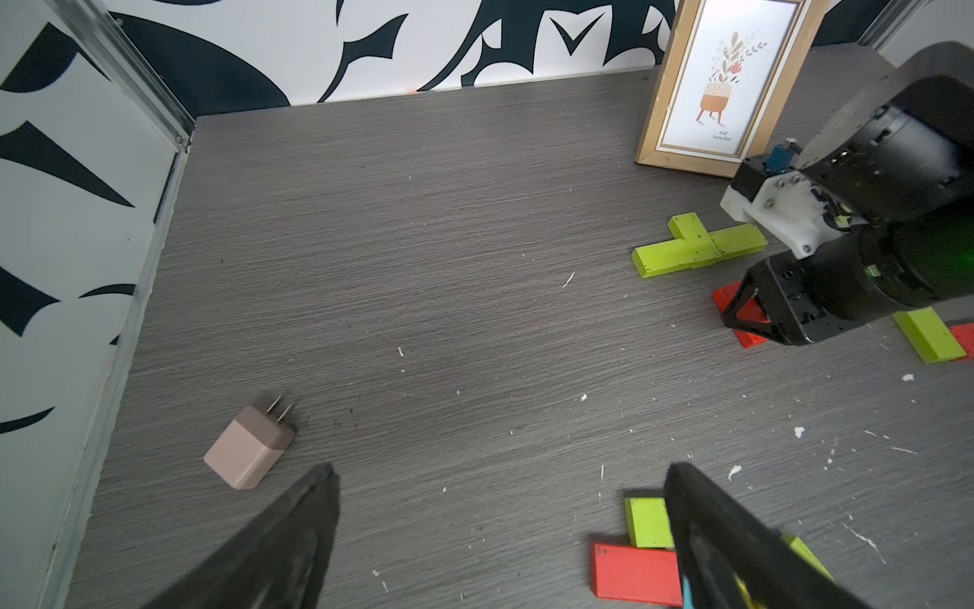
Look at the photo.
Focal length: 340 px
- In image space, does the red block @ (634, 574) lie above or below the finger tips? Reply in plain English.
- The red block @ (634, 574) appears below the finger tips in the shot.
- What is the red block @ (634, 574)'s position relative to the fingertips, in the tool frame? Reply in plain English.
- Getting the fingertips onto the red block @ (634, 574) requires moving 99 mm to the right, 189 mm down and 70 mm forward.
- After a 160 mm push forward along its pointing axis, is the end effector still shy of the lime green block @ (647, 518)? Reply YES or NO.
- NO
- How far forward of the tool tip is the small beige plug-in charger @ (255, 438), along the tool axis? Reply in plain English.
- For the fingertips to be even with the small beige plug-in charger @ (255, 438), the arm must advance 129 mm.
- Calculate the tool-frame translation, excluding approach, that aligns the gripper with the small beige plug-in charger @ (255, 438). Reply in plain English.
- The alignment correction needed for the small beige plug-in charger @ (255, 438) in the gripper's frame is 190 mm to the left and 129 mm down.
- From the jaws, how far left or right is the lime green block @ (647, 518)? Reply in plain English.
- Lining my fingers up with the lime green block @ (647, 518) takes a sideways move of 115 mm to the right.
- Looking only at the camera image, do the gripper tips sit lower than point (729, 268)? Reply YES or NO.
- YES.
